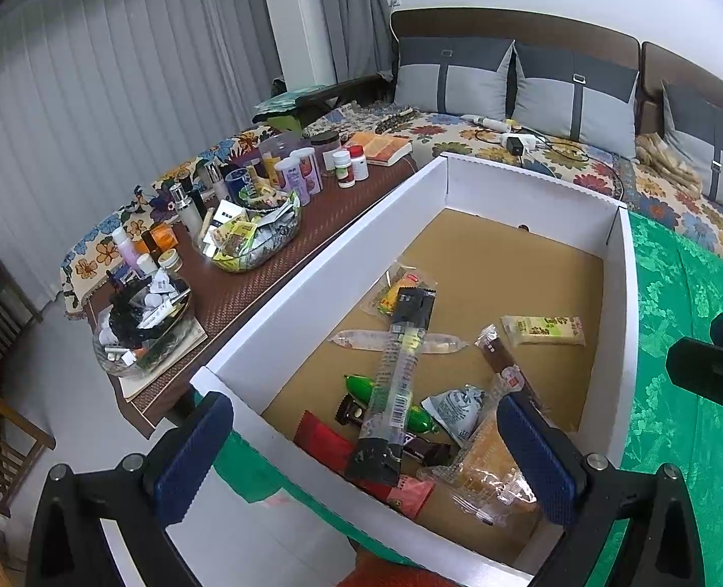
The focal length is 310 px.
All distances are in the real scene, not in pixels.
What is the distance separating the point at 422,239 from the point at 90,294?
93.1cm

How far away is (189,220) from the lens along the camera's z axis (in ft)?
2.177

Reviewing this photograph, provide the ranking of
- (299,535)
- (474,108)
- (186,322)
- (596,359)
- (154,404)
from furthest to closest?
(474,108)
(299,535)
(186,322)
(154,404)
(596,359)

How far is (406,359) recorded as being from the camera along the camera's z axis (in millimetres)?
307

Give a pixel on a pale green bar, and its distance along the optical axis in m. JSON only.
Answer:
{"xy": [545, 332], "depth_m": 0.322}

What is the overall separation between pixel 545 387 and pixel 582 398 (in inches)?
1.97

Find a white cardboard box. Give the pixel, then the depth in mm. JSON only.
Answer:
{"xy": [307, 269], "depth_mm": 319}

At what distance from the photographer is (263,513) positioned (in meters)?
0.877

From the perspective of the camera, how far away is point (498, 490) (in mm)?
199

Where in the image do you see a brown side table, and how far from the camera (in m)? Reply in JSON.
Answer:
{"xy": [267, 279], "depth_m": 0.593}

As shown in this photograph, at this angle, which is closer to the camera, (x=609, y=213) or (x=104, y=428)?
(x=609, y=213)

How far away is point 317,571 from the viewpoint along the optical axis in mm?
714

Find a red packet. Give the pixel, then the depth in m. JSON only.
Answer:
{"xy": [325, 437], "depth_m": 0.271}

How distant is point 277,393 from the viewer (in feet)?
1.071

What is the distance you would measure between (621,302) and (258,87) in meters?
3.141

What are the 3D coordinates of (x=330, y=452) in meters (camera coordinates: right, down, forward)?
(-0.028, 0.145, 0.262)

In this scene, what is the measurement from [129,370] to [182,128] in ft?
7.985

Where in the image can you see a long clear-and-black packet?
(396, 387)

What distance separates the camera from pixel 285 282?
58.0 cm

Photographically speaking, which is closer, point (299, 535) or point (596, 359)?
point (596, 359)

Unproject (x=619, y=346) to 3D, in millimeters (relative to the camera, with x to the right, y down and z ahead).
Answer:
(239, 46, 216)

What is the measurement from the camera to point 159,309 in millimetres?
475
